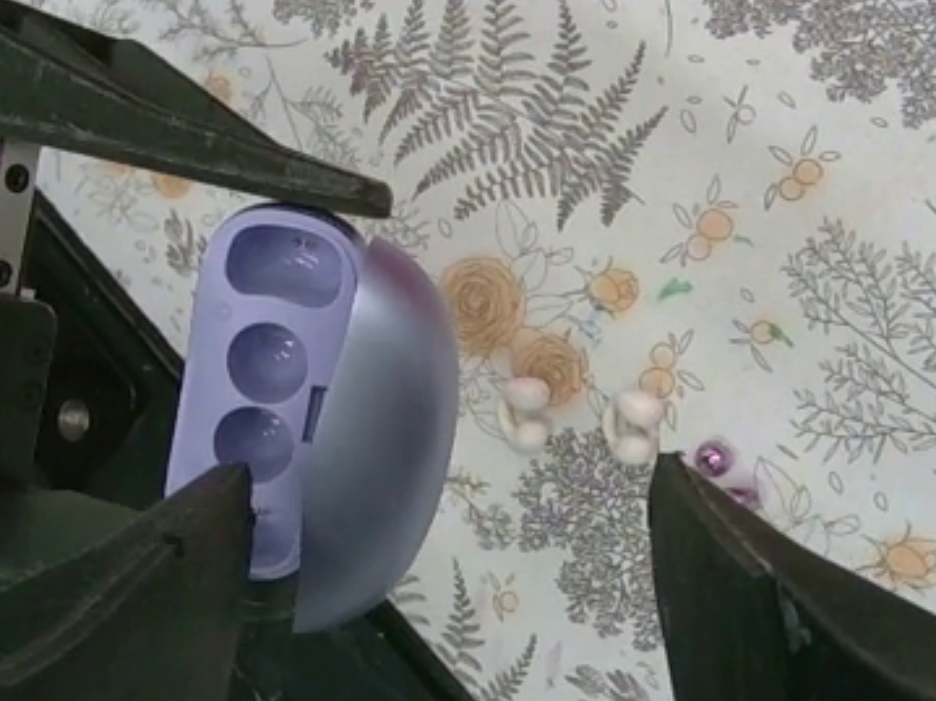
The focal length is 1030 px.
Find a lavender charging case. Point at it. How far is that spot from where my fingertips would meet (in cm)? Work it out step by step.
Where the fingertips would meet: pixel (450, 484), depth ≈ 14.9 cm
Lavender charging case: pixel (321, 355), depth ≈ 16.2 cm
Ahead = object depth − fingertip depth = 16.2 − 14.9 = 1.3 cm
Right of the fingertips ≈ -2.0 cm
Down from the fingertips ≈ -1.9 cm
Distance = √(ahead² + right² + down²) = √(1.3² + (-2.0)² + (-1.9)²) = 3.0 cm
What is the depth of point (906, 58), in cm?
35.0
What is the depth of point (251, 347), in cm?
16.7
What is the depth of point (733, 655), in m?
0.101
